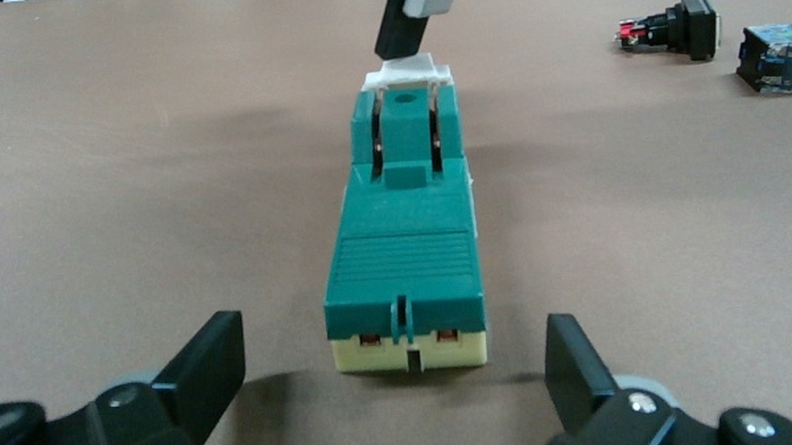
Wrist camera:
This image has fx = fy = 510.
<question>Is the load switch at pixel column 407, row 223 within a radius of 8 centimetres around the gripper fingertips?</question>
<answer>Yes.</answer>
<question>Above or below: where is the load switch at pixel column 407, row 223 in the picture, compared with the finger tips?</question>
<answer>Above.</answer>
